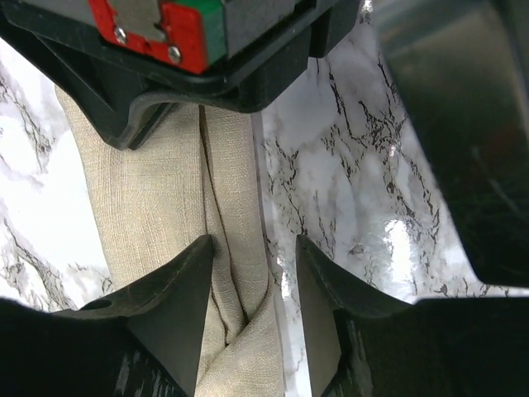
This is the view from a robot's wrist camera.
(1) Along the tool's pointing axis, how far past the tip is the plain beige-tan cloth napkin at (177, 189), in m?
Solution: 0.021 metres.
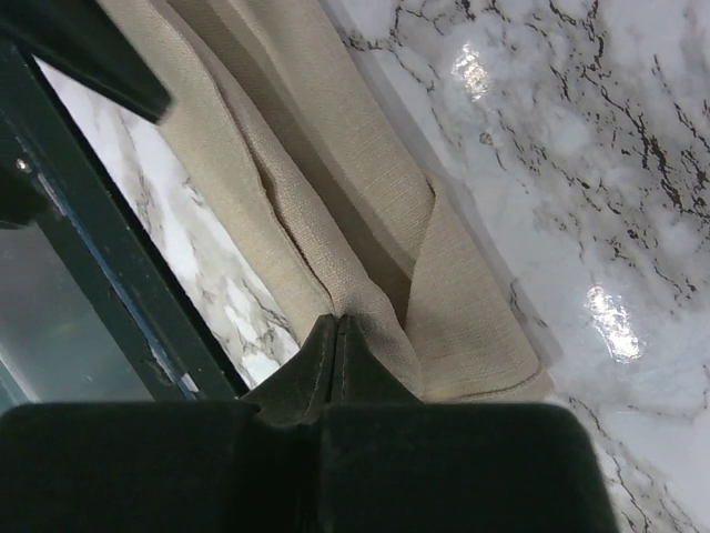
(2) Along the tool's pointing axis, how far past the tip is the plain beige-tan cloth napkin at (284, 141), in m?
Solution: 0.065 metres.
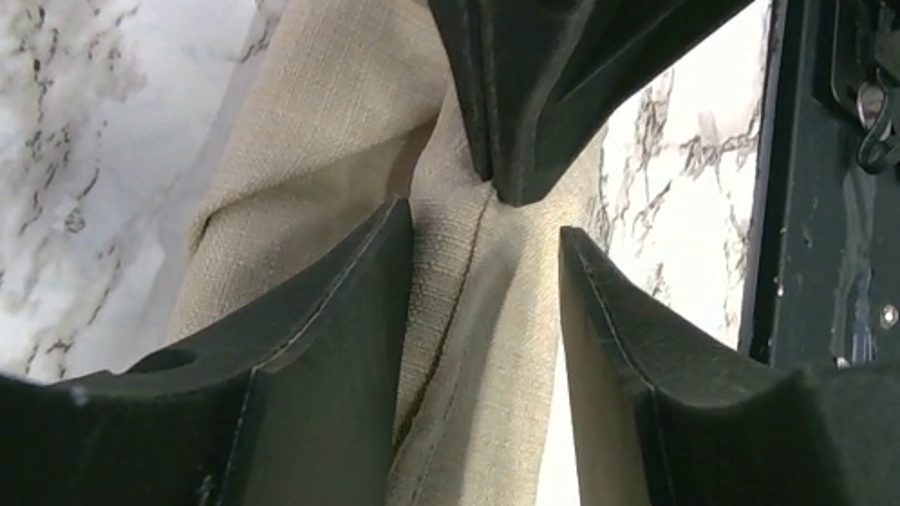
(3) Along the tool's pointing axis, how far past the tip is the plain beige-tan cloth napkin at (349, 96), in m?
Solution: 0.032 metres.
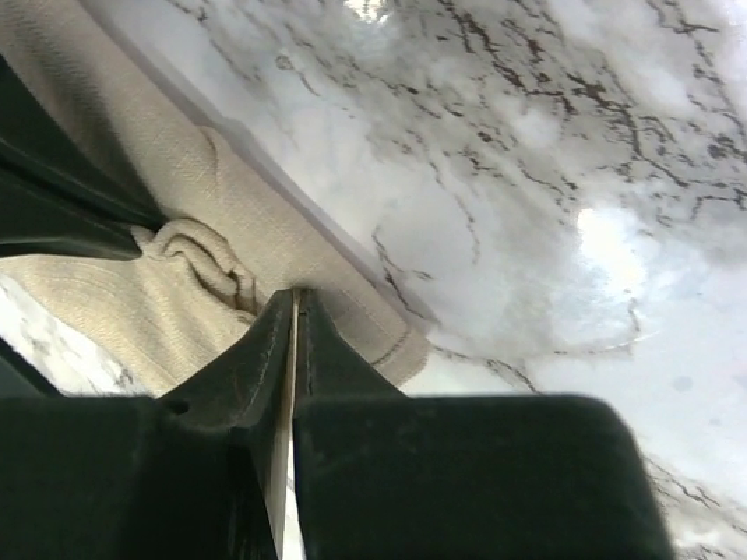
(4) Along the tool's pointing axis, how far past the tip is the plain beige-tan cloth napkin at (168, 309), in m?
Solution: 0.011 metres.
